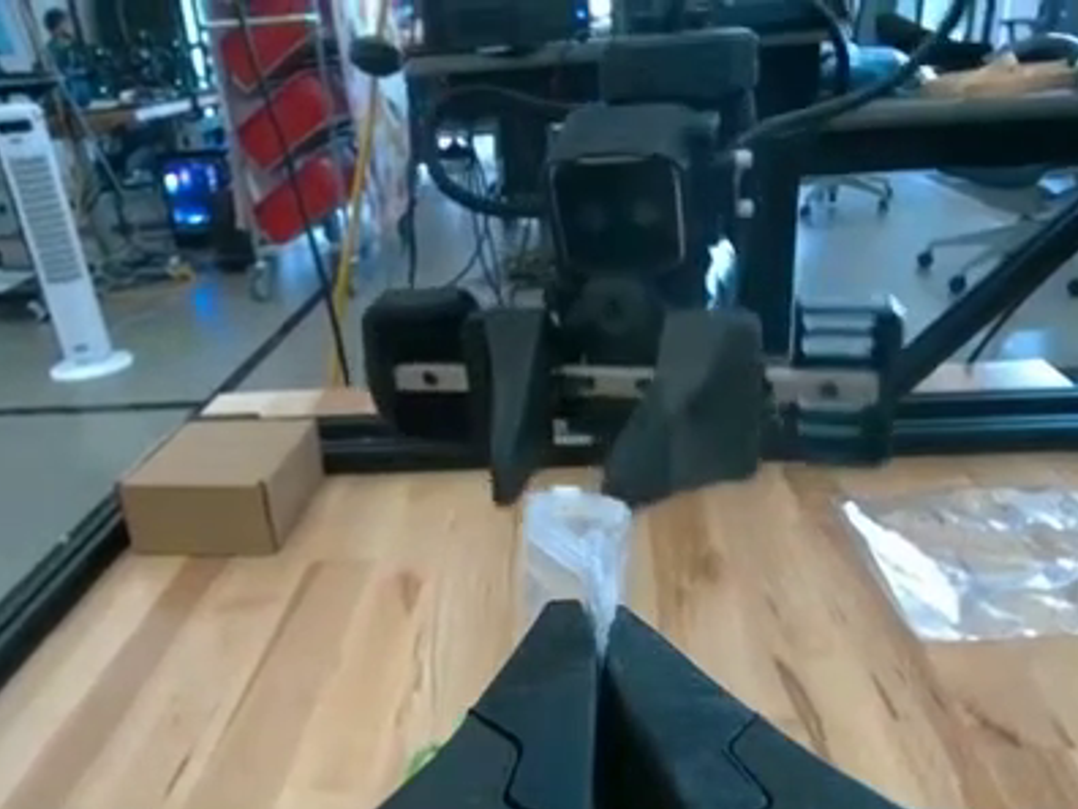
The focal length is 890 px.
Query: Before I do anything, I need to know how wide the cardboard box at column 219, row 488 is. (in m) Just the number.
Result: 0.130
